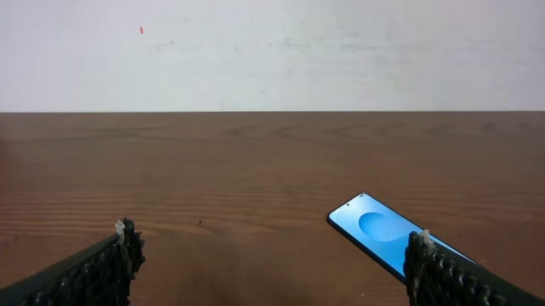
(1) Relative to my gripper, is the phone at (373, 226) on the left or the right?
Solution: right
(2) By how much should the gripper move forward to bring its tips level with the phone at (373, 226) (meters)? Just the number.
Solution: 0.176
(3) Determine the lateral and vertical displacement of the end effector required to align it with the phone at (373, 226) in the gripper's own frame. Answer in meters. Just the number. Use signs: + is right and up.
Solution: [0.113, -0.142]
